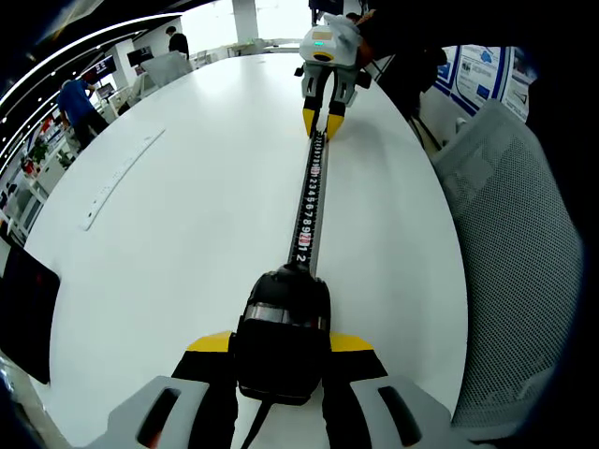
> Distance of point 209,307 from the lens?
17 centimetres
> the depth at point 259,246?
20 centimetres
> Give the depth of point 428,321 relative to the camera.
15 centimetres
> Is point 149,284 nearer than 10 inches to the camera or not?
yes
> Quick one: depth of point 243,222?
21 centimetres
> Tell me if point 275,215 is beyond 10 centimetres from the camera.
yes
